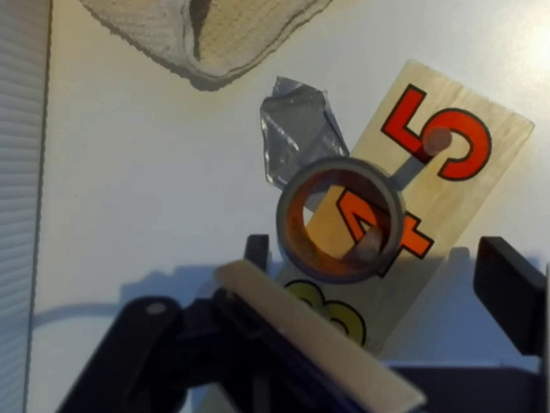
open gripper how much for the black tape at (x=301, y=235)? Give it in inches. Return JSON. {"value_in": 1.9}
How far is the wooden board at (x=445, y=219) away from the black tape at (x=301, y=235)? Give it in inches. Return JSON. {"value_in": 2.3}
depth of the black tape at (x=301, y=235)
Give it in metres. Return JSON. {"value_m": 0.193}
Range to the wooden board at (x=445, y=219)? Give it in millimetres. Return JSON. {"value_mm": 188}
